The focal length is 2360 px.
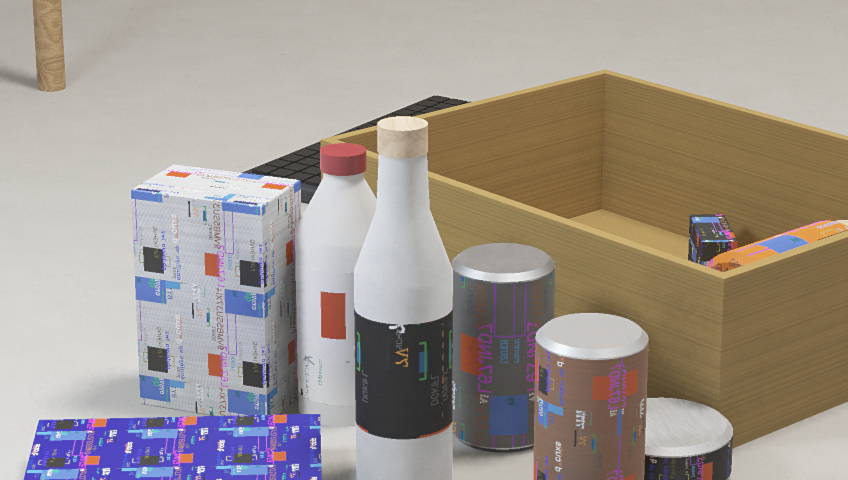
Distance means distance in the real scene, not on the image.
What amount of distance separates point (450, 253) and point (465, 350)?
18.1cm

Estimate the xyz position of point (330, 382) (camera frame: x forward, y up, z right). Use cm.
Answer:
(154.1, -9.3, -6.1)

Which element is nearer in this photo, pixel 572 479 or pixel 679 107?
pixel 572 479

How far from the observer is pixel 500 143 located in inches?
73.46

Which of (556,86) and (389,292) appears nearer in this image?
(389,292)

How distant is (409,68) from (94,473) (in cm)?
104.9

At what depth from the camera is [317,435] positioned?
1469 millimetres

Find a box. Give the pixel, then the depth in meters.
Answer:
(216, 291), 1.534 meters

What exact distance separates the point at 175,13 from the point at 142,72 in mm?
250

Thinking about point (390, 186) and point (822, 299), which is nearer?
point (390, 186)

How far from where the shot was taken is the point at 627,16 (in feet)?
8.552

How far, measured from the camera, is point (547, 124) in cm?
189.6

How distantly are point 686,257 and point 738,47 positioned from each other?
67.4 cm

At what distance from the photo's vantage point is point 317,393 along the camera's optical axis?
5.078 ft

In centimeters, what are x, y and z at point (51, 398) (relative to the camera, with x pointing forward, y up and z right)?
(159.5, -10.7, -25.2)

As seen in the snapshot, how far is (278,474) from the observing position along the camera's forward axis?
141.5cm

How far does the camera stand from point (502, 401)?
1495 millimetres

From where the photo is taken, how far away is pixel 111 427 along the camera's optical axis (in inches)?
58.32
